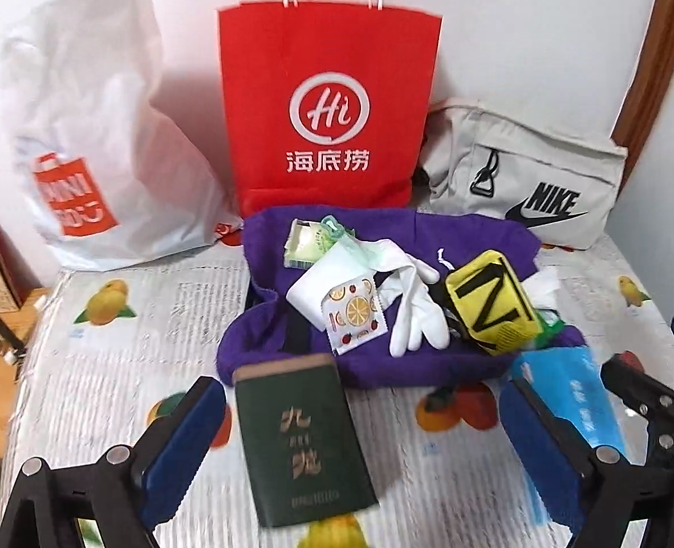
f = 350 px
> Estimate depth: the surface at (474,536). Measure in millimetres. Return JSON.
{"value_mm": 212}
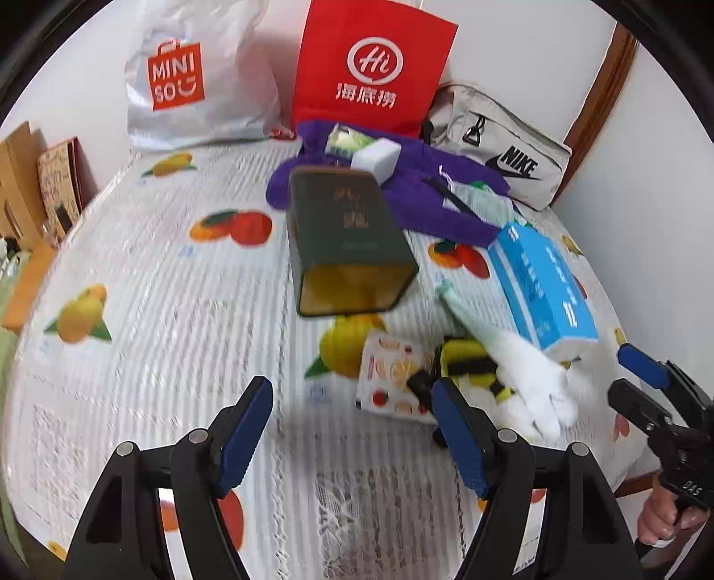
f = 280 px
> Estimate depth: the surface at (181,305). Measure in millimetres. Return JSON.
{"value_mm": 185}
